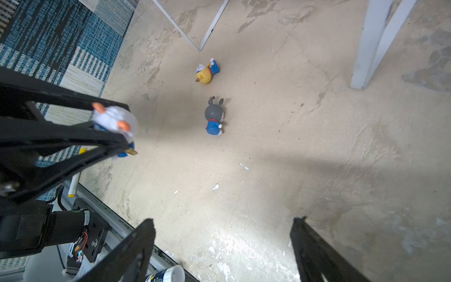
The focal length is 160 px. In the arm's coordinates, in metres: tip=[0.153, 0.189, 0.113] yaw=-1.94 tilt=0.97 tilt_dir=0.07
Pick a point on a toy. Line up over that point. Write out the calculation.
Toy: at (205, 72)
Where the gripper would land: (270, 218)
Gap right in the image ≈ -0.078 m
Gap up in the image ≈ 0.210 m
Image right, in the arm's axes = (cos(yaw), sin(yaw)) = (cos(-1.94), sin(-1.94)) = (-0.361, -0.933)
Image up, in the arm's axes = (-sin(yaw), cos(yaw)) = (0.933, -0.361)
Move = gap right × image right + gap up × image up = -0.078 × (-0.361, -0.933) + 0.210 × (0.933, -0.361) = (0.224, -0.003) m
Goal = tip + move = (0.153, 0.189) + (0.224, -0.003) = (0.377, 0.186) m
Distance to move = √(0.224² + (-0.003)²) = 0.224 m
Lined up before moving (within 0.02 m)? 0.224 ≥ 0.02, so no
